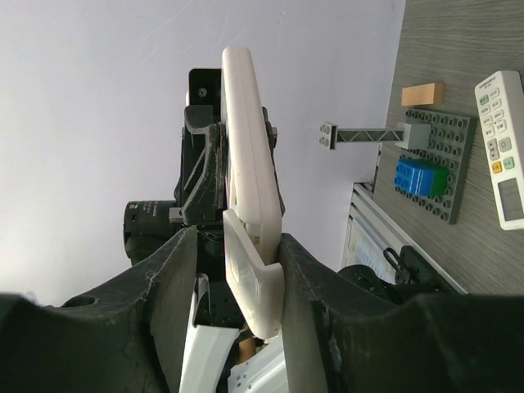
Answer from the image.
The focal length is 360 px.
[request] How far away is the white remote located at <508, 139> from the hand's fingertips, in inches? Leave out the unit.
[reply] 12.2
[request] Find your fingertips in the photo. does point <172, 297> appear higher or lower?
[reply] lower
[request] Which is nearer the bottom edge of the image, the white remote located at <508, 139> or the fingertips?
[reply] the fingertips
